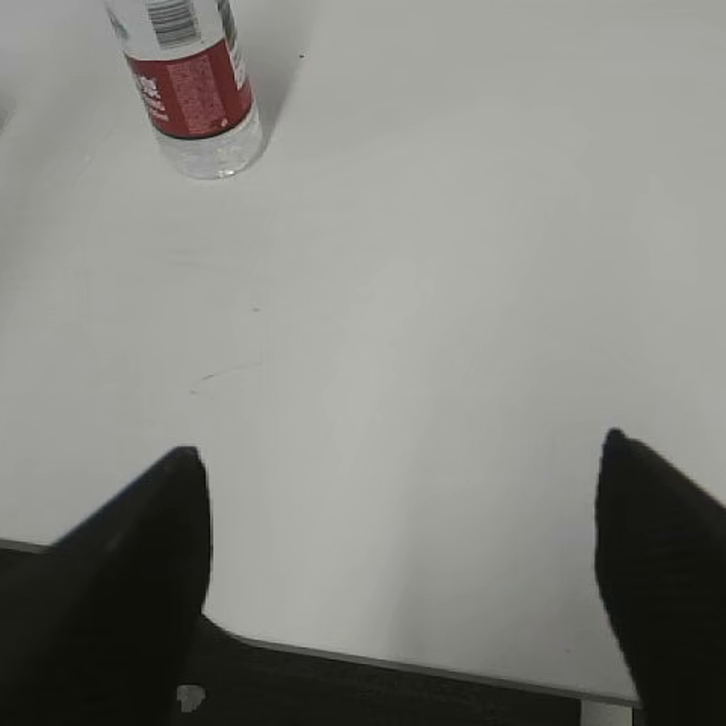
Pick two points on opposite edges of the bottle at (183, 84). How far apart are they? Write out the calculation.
True span ≈ 6.0 cm
Opposite edges: (139, 96), (246, 67)
Span in pixels = √((246 - 139)² + (96 - 67)²) = 111 px
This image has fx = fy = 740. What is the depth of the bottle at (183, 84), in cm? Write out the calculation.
Distance = focal length · true span / span in pixels = 740 · 6.0 / 111 = 40.0 cm
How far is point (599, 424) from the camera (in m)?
0.353
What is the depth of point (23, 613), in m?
0.075
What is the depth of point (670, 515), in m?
0.093
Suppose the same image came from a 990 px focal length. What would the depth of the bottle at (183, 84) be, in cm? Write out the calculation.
Distance = focal length · true span / span in pixels = 990 · 6.0 / 111 = 53.5 cm
